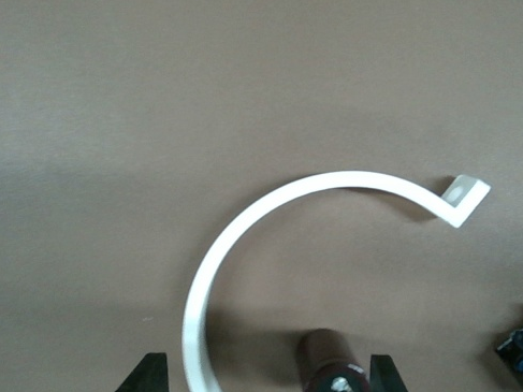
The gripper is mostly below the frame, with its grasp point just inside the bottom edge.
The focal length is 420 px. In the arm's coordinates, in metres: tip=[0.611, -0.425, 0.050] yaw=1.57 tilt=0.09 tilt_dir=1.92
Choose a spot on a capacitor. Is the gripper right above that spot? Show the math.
Capacitor: pixel (336, 385)
Spot straight below the gripper: (266, 340)
Gap right in the picture ~ 0.028 m
Gap up in the picture ~ -0.005 m
Picture right, in the arm's axes = (cos(yaw), sin(yaw)) = (cos(1.57), sin(1.57)) = (0.001, 1.000)
Picture up, in the arm's axes = (-sin(yaw), cos(yaw)) = (-1.000, 0.001)
Move = gap right * picture right + gap up * picture up = 0.028 * (0.001, 1.000) + (-0.005) * (-1.000, 0.001) = (0.005, 0.028) m
New position = tip + move = (0.611, -0.425) + (0.005, 0.028) = (0.616, -0.397) m
Distance to move = sqrt(0.005**2 + 0.028**2) = 0.028 m
Lined up (within 0.02 m)? 0.028 >= 0.02, so no
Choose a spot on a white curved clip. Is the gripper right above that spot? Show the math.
White curved clip: pixel (266, 204)
Spot straight below the gripper: (266, 340)
Gap right in the picture ~ 0.002 m
Gap up in the picture ~ 0.070 m
Picture right, in the arm's axes = (cos(yaw), sin(yaw)) = (cos(1.57), sin(1.57)) = (0.001, 1.000)
Picture up, in the arm's axes = (-sin(yaw), cos(yaw)) = (-1.000, 0.001)
Move = gap right * picture right + gap up * picture up = 0.002 * (0.001, 1.000) + 0.070 * (-1.000, 0.001) = (-0.070, 0.002) m
New position = tip + move = (0.611, -0.425) + (-0.070, 0.002) = (0.541, -0.423) m
Distance to move = sqrt((-0.070)**2 + 0.002**2) = 0.070 m
Lined up (within 0.02 m)? 0.070 >= 0.02, so no
